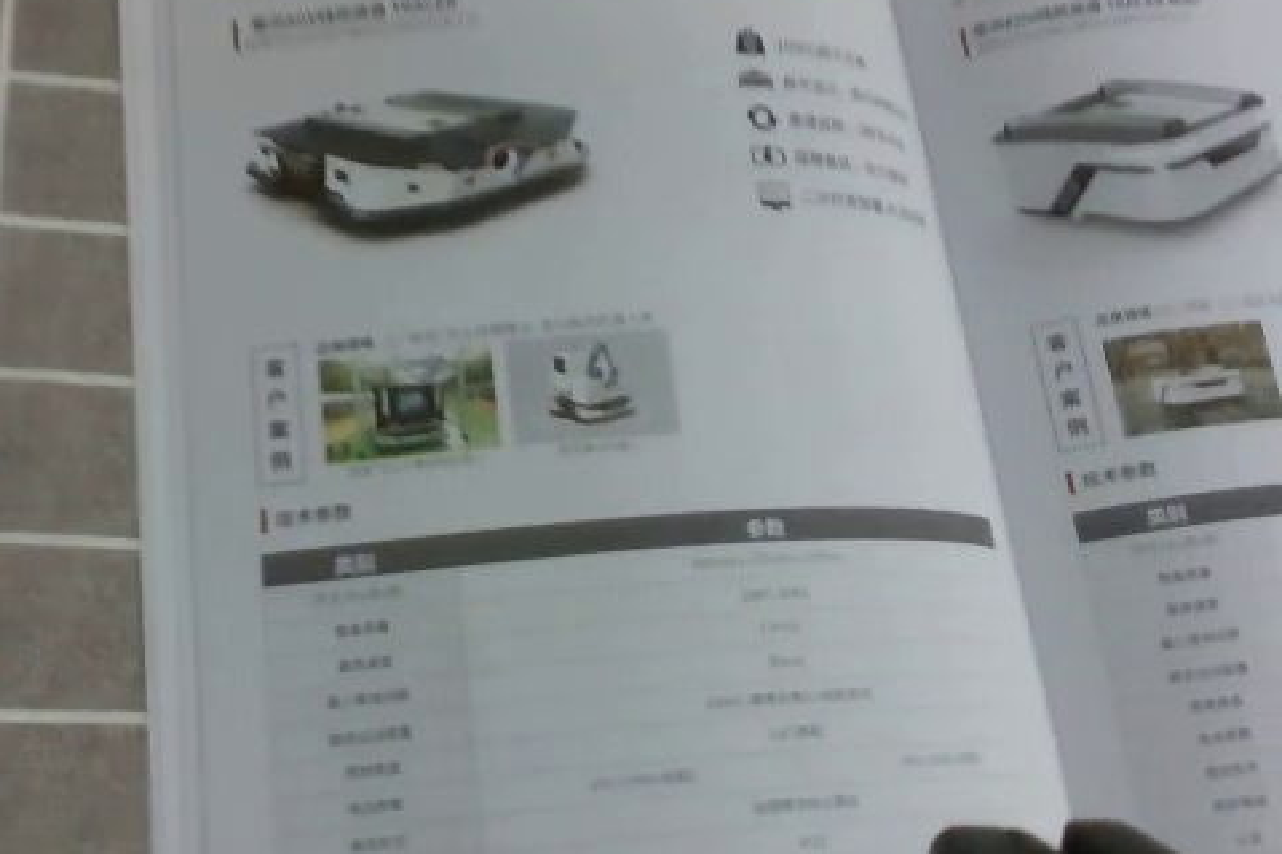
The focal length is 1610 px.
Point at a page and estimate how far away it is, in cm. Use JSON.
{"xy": [590, 649], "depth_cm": 37.1}
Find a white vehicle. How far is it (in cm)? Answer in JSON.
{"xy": [1141, 148], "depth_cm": 43.3}
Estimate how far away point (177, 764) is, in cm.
35.4
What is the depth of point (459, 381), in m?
0.382
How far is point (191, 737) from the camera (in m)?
0.356
